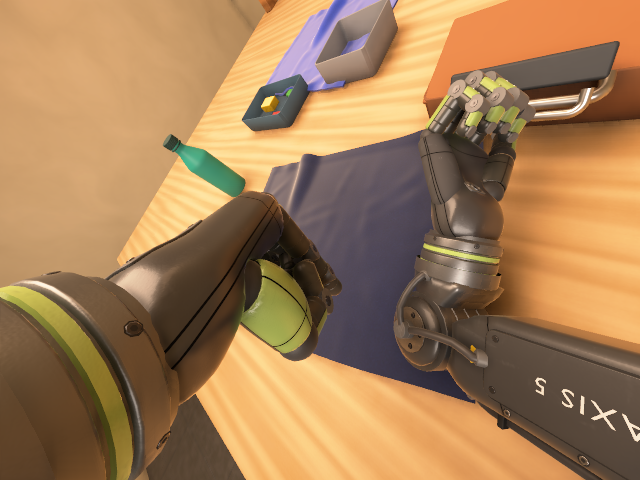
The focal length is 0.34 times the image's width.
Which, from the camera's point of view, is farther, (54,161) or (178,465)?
(54,161)

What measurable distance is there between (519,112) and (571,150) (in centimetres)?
11.4

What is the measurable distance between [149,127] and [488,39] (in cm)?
223.1

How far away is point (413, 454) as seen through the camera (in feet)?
0.738

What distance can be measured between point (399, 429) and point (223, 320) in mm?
254

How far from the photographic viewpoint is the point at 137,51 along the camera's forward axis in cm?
168.0

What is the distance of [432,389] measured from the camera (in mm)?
231

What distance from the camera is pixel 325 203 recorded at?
41.4cm

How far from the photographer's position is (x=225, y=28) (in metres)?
2.037

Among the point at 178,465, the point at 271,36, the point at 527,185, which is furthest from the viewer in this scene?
the point at 178,465

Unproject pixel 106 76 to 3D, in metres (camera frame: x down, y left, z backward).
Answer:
(-1.089, 1.422, -1.599)

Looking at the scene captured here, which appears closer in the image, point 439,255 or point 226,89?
point 439,255

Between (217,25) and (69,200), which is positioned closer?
(69,200)

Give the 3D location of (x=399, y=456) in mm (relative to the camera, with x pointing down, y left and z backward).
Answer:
(207, -76, -230)

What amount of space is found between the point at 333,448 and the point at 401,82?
555 mm

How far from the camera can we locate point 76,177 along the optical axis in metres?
1.605

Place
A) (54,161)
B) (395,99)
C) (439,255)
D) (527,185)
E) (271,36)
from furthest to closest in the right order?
(54,161)
(271,36)
(395,99)
(527,185)
(439,255)

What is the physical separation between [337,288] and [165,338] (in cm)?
13.4

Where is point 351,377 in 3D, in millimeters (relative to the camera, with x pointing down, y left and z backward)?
(162, -37, -283)

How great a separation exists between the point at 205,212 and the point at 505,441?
71.7 centimetres

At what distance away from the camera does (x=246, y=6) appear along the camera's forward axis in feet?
6.593

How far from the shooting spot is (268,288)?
9.7 cm

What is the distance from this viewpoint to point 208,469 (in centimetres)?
124.0
